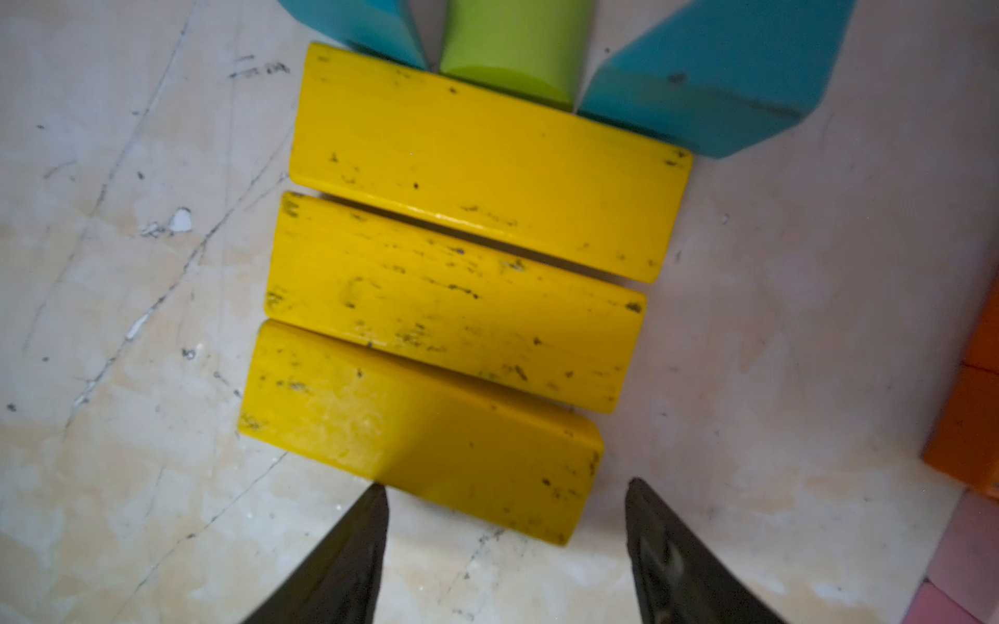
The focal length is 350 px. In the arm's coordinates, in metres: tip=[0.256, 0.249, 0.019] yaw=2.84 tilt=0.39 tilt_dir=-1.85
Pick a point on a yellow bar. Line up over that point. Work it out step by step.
Yellow bar: pixel (418, 144)
Going straight down, the gripper lands at: (503, 507)
Offset right in the image ≈ -0.021 m
Offset up in the image ≈ 0.087 m
Image right, in the arm's axes = (cos(yaw), sin(yaw)) = (cos(2.84), sin(2.84)) = (-0.955, 0.297)
Image up, in the arm's axes = (-sin(yaw), cos(yaw)) = (-0.297, -0.955)
Move = offset right * image right + offset up * image up = -0.021 * (-0.955, 0.297) + 0.087 * (-0.297, -0.955) = (-0.006, -0.089) m
Target = tip + move = (0.256, 0.249) + (-0.006, -0.089) = (0.250, 0.160) m
Distance to move = sqrt((-0.006)^2 + (-0.089)^2) = 0.089 m
Lined up to begin with (within 0.02 m)? 0.089 >= 0.02, so no
